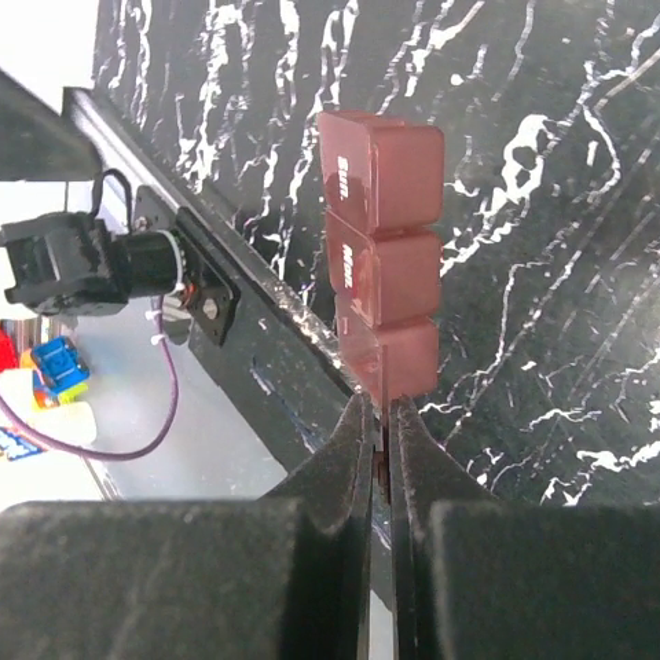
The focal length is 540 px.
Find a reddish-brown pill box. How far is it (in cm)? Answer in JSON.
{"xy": [381, 161], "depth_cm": 13.3}
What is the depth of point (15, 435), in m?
0.754
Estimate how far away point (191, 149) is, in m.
0.499
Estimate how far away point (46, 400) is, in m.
0.910
